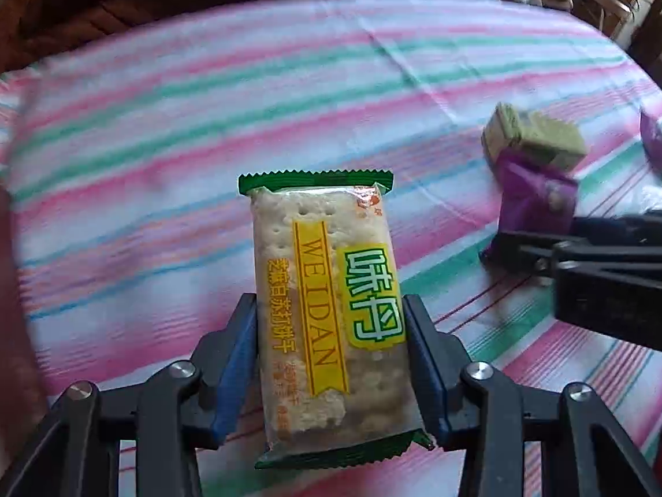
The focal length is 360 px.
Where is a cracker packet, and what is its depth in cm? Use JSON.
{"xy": [332, 350], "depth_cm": 10.1}
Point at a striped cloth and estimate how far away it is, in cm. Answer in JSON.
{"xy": [121, 149], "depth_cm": 18.8}
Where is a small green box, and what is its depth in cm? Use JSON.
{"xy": [547, 141], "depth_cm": 19.8}
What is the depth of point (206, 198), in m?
0.178
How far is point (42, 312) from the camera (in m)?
0.128
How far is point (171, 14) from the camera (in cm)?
32.6
